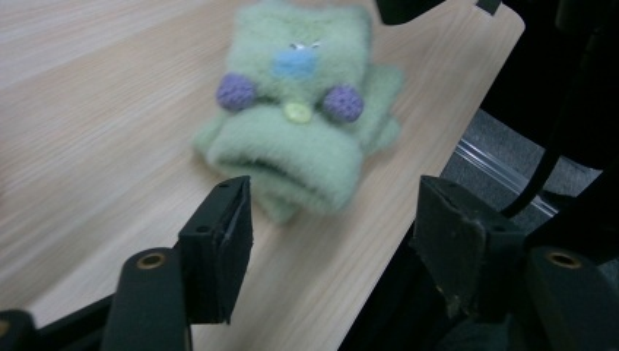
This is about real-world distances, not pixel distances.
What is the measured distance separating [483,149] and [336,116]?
1345mm

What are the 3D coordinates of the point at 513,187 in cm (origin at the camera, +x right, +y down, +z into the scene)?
(78.3, 4.7, 121.2)

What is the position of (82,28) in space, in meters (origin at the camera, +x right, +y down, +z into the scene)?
(-0.129, -0.084, 0.178)

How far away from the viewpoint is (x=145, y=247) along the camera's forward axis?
0.420 feet

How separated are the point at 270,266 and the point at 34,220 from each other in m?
0.09

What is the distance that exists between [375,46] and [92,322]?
236 mm

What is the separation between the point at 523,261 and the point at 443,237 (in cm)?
2.0

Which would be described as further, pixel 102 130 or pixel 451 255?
pixel 102 130

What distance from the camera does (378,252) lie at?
15.3 centimetres

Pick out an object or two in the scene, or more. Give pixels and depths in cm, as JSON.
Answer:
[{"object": "toy", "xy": [300, 125], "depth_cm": 13.1}]

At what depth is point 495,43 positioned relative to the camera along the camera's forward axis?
284 millimetres

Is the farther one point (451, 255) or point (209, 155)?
point (209, 155)

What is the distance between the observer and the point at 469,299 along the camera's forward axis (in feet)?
0.24

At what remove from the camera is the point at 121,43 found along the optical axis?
0.592ft

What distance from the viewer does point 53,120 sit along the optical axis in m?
0.15

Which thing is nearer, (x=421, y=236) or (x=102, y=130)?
(x=421, y=236)

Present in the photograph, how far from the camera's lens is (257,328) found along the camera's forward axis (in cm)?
12.3

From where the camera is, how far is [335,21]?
146 mm
